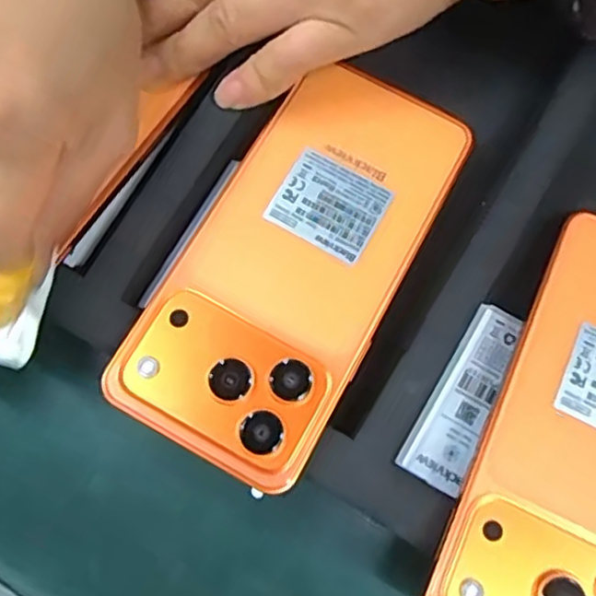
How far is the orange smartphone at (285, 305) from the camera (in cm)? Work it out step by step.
Edges: (385, 84), (185, 448)
Actual span across the view: about 15.2 cm
Span in the image = sqrt((385 - 185)^2 + (448 - 84)^2) = 415 px
Focal length: about 680 px
Depth = focal length * actual span / span in the image = 680 * 15.2 / 415 = 24.9 cm
